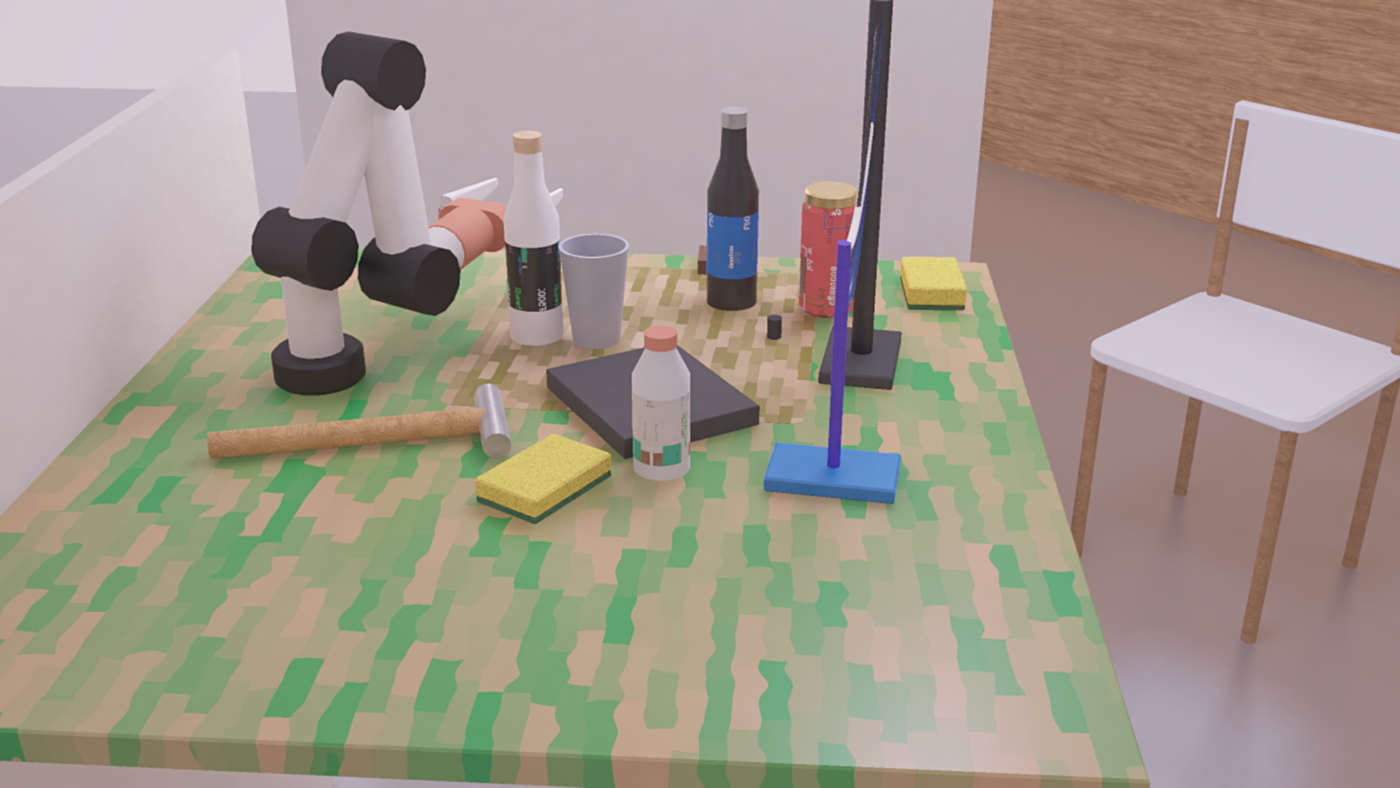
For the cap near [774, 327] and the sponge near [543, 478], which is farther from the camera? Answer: Of the pair the cap near [774, 327] and the sponge near [543, 478], the one farther out is the cap.
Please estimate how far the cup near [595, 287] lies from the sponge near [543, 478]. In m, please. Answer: The straight-line distance between the cup near [595, 287] and the sponge near [543, 478] is 0.33 meters.
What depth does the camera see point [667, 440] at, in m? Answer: Point [667, 440] is at a depth of 1.34 meters.
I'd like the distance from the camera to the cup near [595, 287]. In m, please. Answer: In camera coordinates, the cup near [595, 287] has a depth of 1.59 meters.
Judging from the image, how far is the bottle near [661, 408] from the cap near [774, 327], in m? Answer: The distance from the bottle near [661, 408] to the cap near [774, 327] is 0.35 meters.
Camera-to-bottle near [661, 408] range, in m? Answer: Looking through the camera, the bottle near [661, 408] is about 1.33 meters away.
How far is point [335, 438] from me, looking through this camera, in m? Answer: The estimated depth of point [335, 438] from the camera is 1.40 meters.
